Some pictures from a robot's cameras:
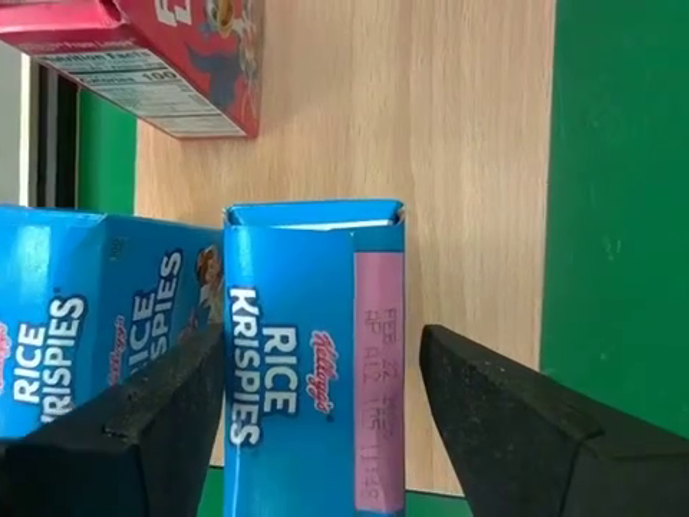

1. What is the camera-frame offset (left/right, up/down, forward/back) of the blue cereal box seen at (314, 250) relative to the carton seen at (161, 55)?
4.0 cm right, 5.5 cm down, 3.4 cm back.
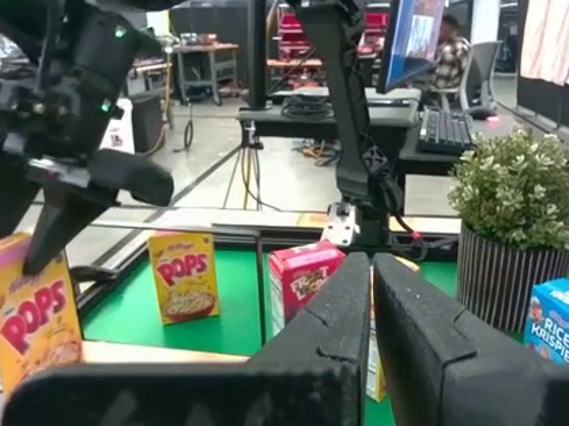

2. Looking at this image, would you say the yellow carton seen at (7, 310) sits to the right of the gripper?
No.
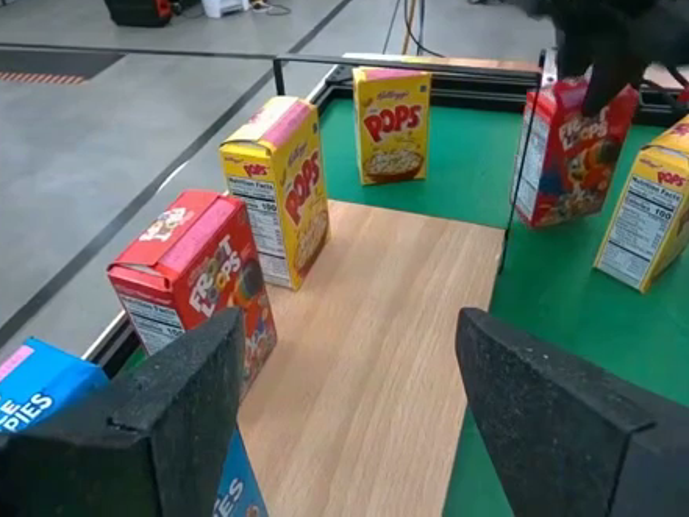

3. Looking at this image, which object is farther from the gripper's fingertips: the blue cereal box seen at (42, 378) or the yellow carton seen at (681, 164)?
The yellow carton.
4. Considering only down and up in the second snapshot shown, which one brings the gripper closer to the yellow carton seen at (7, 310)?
Down.
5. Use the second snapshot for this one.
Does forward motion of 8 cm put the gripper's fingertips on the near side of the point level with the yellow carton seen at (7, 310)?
Yes.
